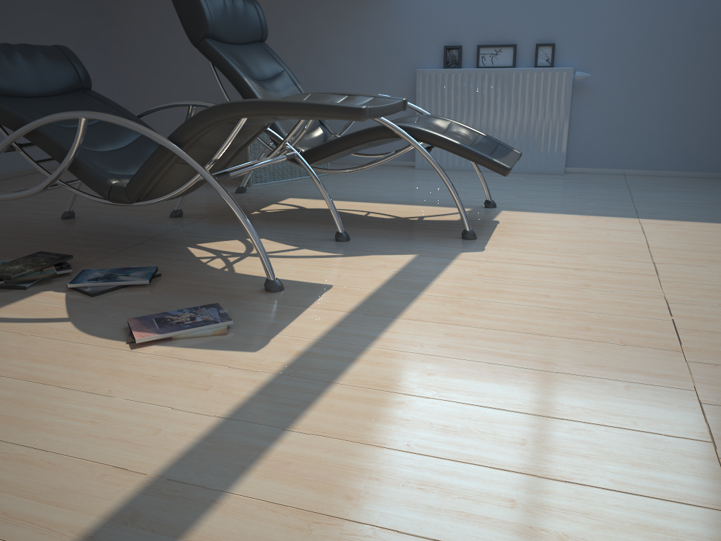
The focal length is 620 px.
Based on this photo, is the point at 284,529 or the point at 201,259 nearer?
the point at 284,529

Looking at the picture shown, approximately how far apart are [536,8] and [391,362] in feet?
12.6

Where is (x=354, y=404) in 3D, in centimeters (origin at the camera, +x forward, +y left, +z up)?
(160, 2, -34)

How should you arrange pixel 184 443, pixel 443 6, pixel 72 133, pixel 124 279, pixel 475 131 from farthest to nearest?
pixel 443 6
pixel 475 131
pixel 72 133
pixel 124 279
pixel 184 443

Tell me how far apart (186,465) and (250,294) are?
1.08 meters

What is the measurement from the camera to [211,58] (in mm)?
3329

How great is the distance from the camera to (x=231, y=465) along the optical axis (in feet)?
4.47

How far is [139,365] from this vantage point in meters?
1.83

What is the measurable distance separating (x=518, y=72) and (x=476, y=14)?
575 mm

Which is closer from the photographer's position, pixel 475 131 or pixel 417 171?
pixel 475 131

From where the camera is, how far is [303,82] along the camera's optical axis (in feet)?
18.0

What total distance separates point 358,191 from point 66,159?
2122 millimetres

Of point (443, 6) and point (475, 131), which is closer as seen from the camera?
point (475, 131)

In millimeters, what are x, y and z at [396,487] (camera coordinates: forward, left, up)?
(1287, -75, -446)

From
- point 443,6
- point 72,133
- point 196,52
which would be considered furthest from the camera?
point 196,52

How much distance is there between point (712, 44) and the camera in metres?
4.41

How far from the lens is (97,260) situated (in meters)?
2.84

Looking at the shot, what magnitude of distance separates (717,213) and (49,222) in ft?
12.5

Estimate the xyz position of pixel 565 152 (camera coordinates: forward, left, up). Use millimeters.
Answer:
(4825, -1586, 911)

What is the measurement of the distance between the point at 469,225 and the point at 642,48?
252 cm

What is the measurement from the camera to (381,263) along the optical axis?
274 cm

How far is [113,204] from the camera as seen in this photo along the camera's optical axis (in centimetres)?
265

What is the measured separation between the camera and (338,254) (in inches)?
114
